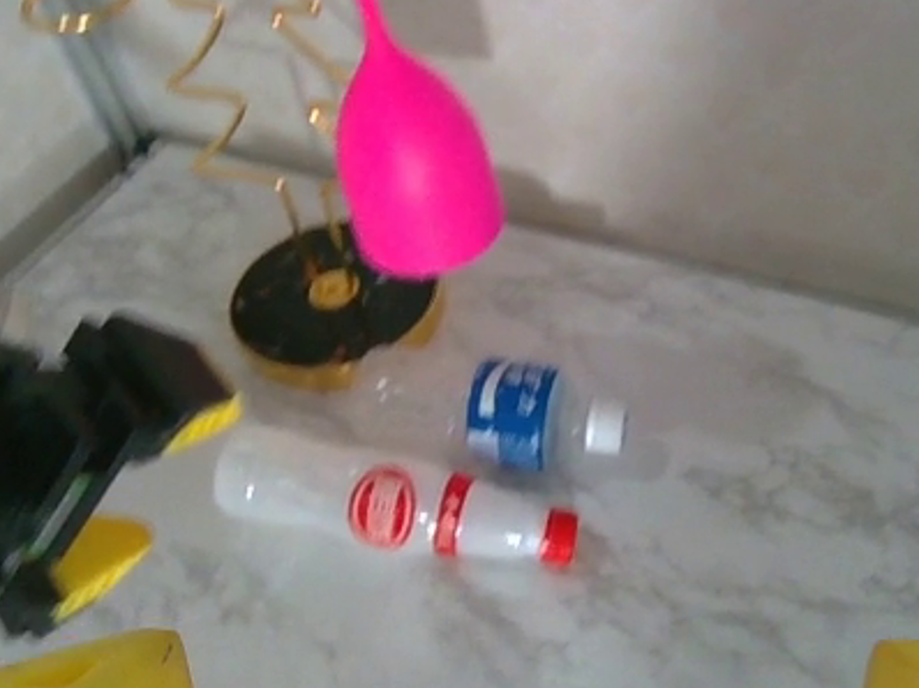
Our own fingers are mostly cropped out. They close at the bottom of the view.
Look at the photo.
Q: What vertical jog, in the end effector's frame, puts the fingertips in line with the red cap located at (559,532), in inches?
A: You'd move 9.2 in down.
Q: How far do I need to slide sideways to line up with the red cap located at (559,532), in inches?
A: About 0.7 in right, I think.
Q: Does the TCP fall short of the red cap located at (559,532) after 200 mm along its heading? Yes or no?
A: yes
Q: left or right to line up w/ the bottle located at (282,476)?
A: Going by the photo, left.
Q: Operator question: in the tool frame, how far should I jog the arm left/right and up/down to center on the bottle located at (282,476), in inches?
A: Move the gripper 5.4 in left and 8.3 in down.
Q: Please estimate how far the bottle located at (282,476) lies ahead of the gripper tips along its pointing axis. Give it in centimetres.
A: The bottle located at (282,476) is 35.3 cm ahead.
